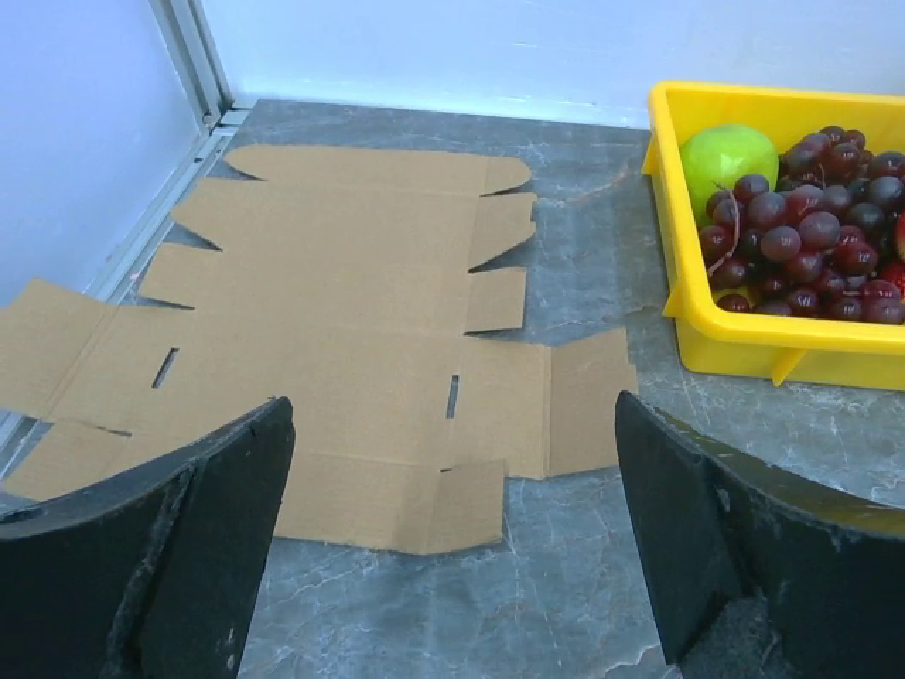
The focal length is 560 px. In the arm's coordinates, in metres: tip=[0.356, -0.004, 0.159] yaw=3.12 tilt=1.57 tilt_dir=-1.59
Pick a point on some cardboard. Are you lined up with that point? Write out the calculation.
Cardboard: at (337, 297)
Going straight down, the gripper lands at: (456, 581)
Gap right in the picture ≈ -0.079 m
Gap up in the picture ≈ 0.179 m
Picture right, in the arm's axes = (cos(yaw), sin(yaw)) = (cos(3.12), sin(3.12)) = (-1.000, 0.022)
Picture up, in the arm's axes = (-sin(yaw), cos(yaw)) = (-0.022, -1.000)
Move = gap right · picture right + gap up · picture up = -0.079 · (-1.000, 0.022) + 0.179 · (-0.022, -1.000) = (0.075, -0.181) m
Target = tip + move = (0.356, -0.004) + (0.075, -0.181) = (0.431, -0.185) m
Length of the move = √(0.075² + (-0.181)²) = 0.196 m
Lined up (within 0.02 m)? 0.196 ≥ 0.02, so no
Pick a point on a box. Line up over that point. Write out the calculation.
Box: at (724, 343)
Going straight down, the gripper lands at: (456, 581)
Gap right in the picture ≈ 0.149 m
Gap up in the picture ≈ 0.113 m
Picture right, in the arm's axes = (cos(yaw), sin(yaw)) = (cos(3.12), sin(3.12)) = (-1.000, 0.022)
Picture up, in the arm's axes = (-sin(yaw), cos(yaw)) = (-0.022, -1.000)
Move = gap right · picture right + gap up · picture up = 0.149 · (-1.000, 0.022) + 0.113 · (-0.022, -1.000) = (-0.151, -0.110) m
Target = tip + move = (0.356, -0.004) + (-0.151, -0.110) = (0.205, -0.114) m
Length of the move = √((-0.151)² + (-0.110)²) = 0.187 m
Already lined up (within 0.02 m)? 0.187 ≥ 0.02, so no
